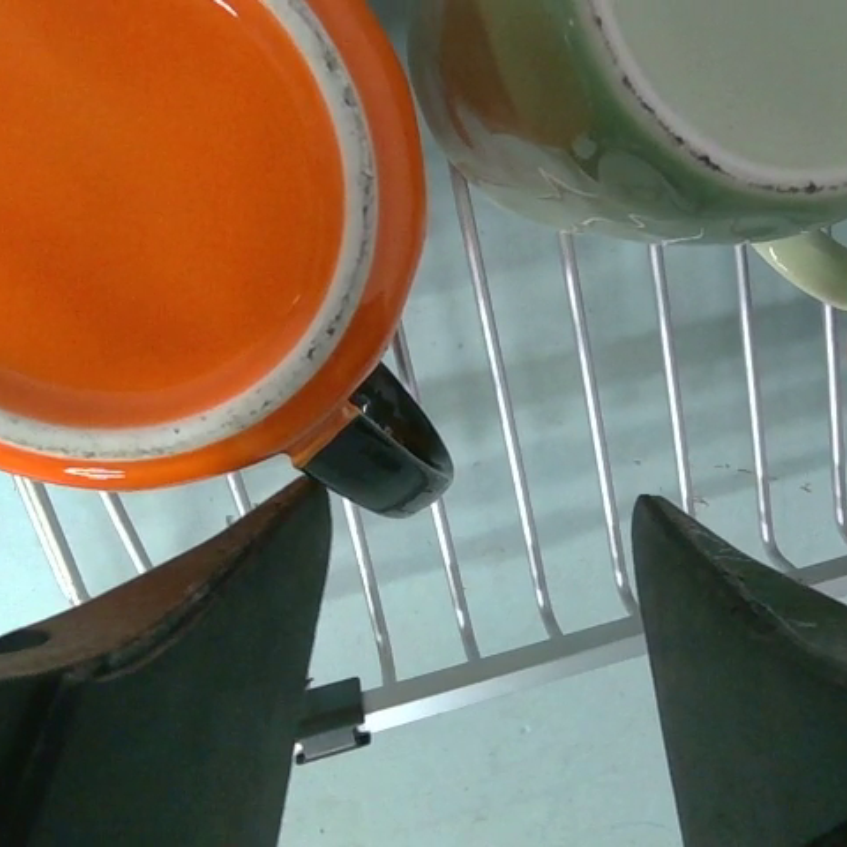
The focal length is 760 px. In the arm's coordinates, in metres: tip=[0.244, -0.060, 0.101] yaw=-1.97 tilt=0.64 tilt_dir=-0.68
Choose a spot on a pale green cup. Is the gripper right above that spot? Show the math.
Pale green cup: pixel (713, 122)
Spot straight below the gripper: (417, 404)
Offset right in the picture ≈ 0.026 m
Offset up in the picture ≈ 0.070 m
Picture right, in the arm's axes = (cos(yaw), sin(yaw)) = (cos(-1.97), sin(-1.97)) = (-0.389, -0.921)
Picture up, in the arm's axes = (-sin(yaw), cos(yaw)) = (0.921, -0.389)
Move = offset right · picture right + offset up · picture up = 0.026 · (-0.389, -0.921) + 0.070 · (0.921, -0.389) = (0.054, -0.051) m
Goal = tip + move = (0.244, -0.060) + (0.054, -0.051) = (0.298, -0.111) m
Length of the move = √(0.054² + (-0.051)²) = 0.074 m
Lined up (within 0.02 m)? 0.074 ≥ 0.02, so no
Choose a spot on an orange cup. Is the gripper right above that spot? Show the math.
Orange cup: pixel (80, 193)
Spot straight below the gripper: (417, 404)
Offset right in the picture ≈ -0.055 m
Offset up in the picture ≈ 0.060 m
Picture right, in the arm's axes = (cos(yaw), sin(yaw)) = (cos(-1.97), sin(-1.97)) = (-0.389, -0.921)
Picture up, in the arm's axes = (-sin(yaw), cos(yaw)) = (0.921, -0.389)
Move = offset right · picture right + offset up · picture up = -0.055 · (-0.389, -0.921) + 0.060 · (0.921, -0.389) = (0.077, 0.027) m
Goal = tip + move = (0.244, -0.060) + (0.077, 0.027) = (0.321, -0.033) m
Length of the move = √(0.077² + 0.027²) = 0.082 m
Lined up (within 0.02 m)? 0.082 ≥ 0.02, so no
